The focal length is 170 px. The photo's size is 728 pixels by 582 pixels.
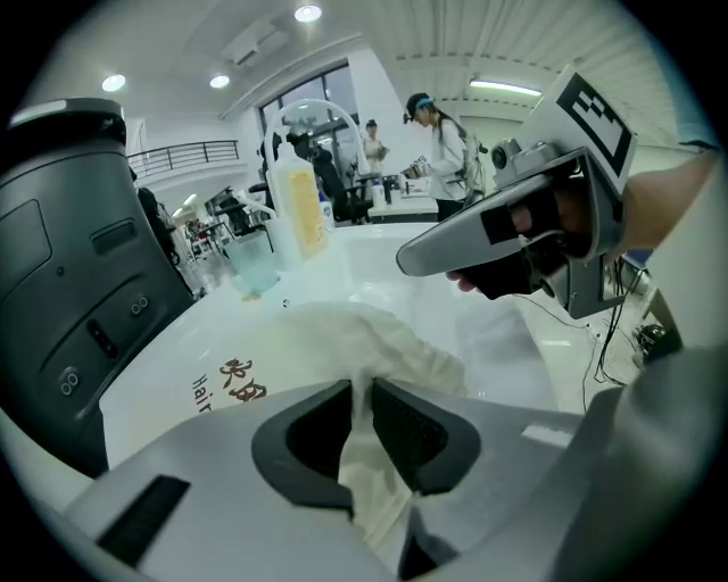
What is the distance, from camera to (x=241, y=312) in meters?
0.252

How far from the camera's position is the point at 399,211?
937 millimetres

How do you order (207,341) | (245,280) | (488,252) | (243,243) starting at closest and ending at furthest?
(488,252) < (207,341) < (243,243) < (245,280)

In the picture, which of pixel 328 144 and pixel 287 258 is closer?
pixel 287 258

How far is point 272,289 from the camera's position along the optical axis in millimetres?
306

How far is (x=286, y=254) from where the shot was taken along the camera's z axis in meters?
0.343

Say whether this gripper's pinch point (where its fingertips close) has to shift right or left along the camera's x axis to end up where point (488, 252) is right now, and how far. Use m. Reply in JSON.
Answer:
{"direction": "right", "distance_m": 0.059}

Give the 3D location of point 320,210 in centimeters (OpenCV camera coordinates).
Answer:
(-10.6, -20.5, 39.5)

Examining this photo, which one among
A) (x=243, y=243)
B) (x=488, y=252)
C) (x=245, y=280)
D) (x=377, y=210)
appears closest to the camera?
(x=488, y=252)

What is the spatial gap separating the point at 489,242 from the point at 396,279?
1.403ft

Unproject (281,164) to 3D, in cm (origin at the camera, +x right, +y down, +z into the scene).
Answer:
(-16.7, -26.6, 28.4)

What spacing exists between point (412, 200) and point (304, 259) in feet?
3.882

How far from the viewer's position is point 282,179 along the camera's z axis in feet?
0.959

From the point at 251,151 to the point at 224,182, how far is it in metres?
1.282

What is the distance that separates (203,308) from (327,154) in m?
2.573

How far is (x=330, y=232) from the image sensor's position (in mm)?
475

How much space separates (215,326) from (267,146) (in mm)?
346

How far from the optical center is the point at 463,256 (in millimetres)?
86

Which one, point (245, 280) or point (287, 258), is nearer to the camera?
point (245, 280)

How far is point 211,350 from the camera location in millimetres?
184

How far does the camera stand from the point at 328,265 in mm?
451

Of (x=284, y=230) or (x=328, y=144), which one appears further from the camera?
(x=328, y=144)

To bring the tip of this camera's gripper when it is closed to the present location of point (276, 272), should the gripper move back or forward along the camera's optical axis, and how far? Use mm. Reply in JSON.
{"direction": "forward", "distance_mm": 236}

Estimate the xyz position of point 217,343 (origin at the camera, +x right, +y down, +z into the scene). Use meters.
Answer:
(-0.206, 0.072, 0.196)

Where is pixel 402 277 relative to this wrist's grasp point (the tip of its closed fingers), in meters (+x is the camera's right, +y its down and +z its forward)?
(0.106, -0.098, 0.384)

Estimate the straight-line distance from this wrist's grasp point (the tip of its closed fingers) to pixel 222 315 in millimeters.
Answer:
274
